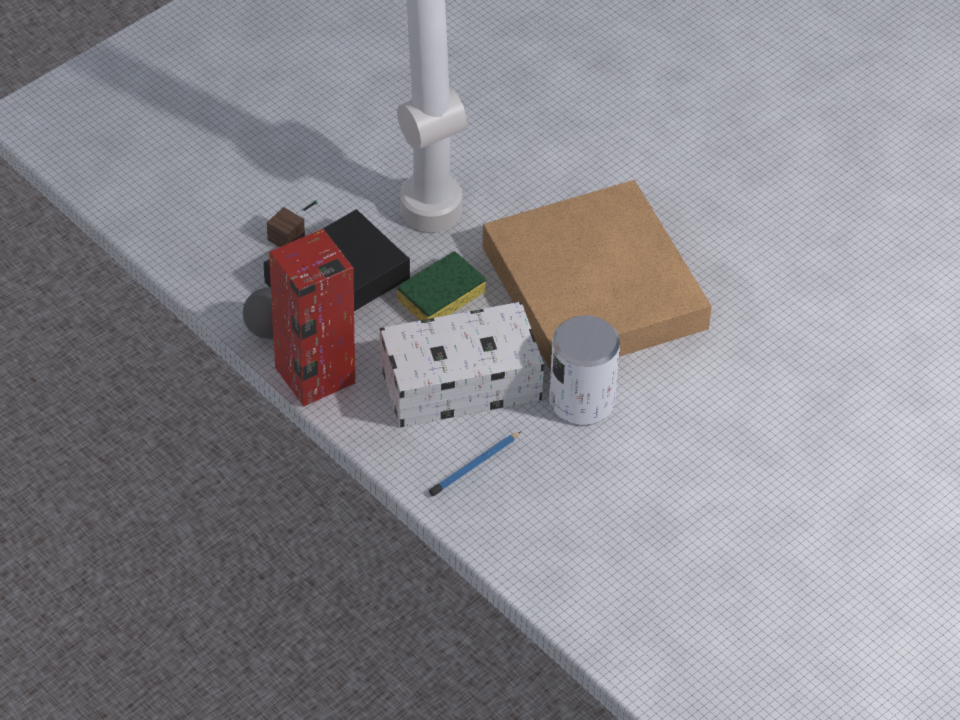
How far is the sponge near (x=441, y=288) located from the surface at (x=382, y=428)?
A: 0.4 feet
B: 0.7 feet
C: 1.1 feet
B: 0.7 feet
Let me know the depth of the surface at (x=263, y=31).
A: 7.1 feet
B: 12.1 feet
B: 12.1 feet
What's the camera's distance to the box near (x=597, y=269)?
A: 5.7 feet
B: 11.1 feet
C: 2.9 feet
B: 11.1 feet
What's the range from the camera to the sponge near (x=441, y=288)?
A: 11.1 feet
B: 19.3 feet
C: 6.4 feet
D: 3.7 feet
A: 11.1 feet
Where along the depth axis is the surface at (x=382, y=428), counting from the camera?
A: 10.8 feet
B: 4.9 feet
A: 10.8 feet
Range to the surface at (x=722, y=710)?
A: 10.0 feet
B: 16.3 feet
A: 10.0 feet
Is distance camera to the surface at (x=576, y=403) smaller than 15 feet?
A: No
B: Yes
B: Yes
